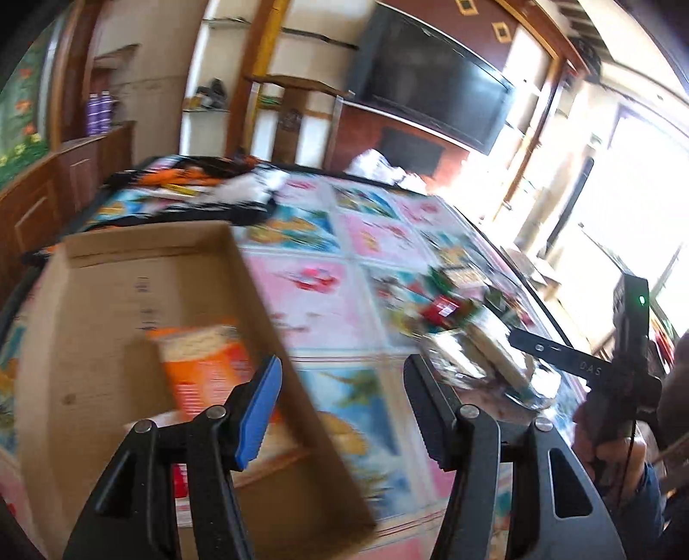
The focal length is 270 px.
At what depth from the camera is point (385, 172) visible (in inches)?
55.47

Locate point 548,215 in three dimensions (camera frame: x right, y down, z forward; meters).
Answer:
(2.216, -0.808, 2.142)

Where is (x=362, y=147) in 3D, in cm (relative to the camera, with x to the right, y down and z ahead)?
(12.3, -89.4, 149.0)

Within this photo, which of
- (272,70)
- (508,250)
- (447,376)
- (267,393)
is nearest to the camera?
(267,393)

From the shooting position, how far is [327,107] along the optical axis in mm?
1287

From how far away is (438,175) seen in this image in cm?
179.4

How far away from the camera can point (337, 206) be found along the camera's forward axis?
1.488 feet

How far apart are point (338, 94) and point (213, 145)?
768 millimetres

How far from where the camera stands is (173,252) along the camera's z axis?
0.772ft

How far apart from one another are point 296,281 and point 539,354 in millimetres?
252

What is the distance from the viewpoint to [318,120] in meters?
1.332

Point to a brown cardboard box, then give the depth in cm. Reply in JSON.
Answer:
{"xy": [233, 259], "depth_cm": 24.8}

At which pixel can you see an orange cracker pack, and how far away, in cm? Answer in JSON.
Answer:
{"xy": [203, 366], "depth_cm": 14.9}

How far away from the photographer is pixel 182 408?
123 mm

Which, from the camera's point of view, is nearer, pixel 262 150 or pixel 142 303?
pixel 142 303

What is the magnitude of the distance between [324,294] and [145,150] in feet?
5.369

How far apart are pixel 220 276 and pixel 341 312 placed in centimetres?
12.5

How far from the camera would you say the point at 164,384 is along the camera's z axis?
14.7 cm

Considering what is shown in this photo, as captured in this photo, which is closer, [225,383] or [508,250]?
[225,383]
